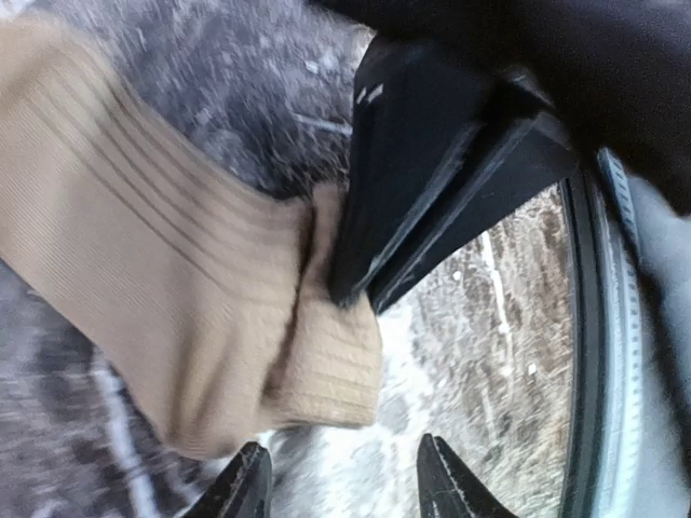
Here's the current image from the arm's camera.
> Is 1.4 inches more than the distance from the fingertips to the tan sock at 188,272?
no
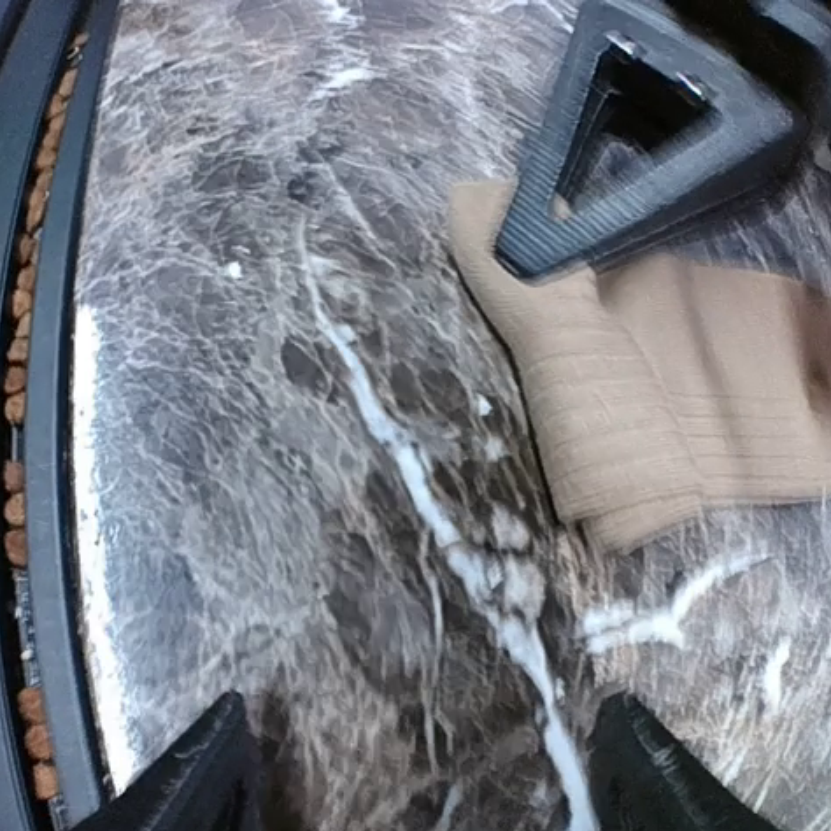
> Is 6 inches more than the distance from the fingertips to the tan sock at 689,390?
yes
